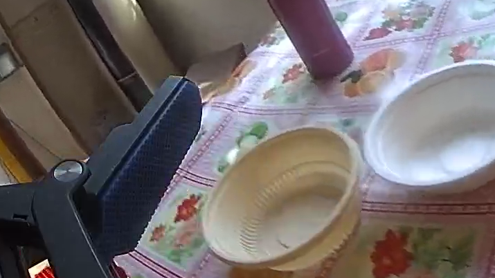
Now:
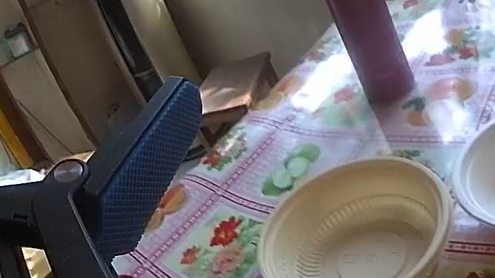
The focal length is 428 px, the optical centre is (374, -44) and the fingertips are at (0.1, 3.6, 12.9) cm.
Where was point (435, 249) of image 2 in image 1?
[343, 208]
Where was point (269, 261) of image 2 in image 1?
[212, 229]
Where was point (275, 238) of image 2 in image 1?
[217, 209]
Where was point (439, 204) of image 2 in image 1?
[352, 167]
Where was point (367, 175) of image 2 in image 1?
[297, 146]
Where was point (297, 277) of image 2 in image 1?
[239, 241]
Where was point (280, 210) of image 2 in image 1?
[221, 183]
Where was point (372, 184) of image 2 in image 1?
[302, 154]
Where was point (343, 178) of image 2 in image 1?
[275, 150]
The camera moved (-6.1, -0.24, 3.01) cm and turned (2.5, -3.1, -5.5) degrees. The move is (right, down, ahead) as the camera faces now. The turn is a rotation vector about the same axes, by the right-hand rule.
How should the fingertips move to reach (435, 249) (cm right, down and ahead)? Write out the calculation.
Match in image 1: (343, 208)
Lens distortion: too large to triangulate
Depth by eye: about 20.9 cm
Right of the camera: about 3.6 cm
Down from the camera: about 17.5 cm
Offset = (right, down, depth) - fingertips = (3.6, 17.5, 20.9) - (0.1, 3.6, 12.9) = (3.5, 13.9, 8.0) cm
Between the fingers? no
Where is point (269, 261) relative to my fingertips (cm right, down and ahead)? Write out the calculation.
Match in image 1: (212, 229)
Lens distortion: too large to triangulate
Depth by eye: about 24.0 cm
Right of the camera: about -7.5 cm
Down from the camera: about 21.8 cm
Offset = (right, down, depth) - fingertips = (-7.5, 21.8, 24.0) - (0.1, 3.6, 12.9) = (-7.6, 18.2, 11.1) cm
Between the fingers? no
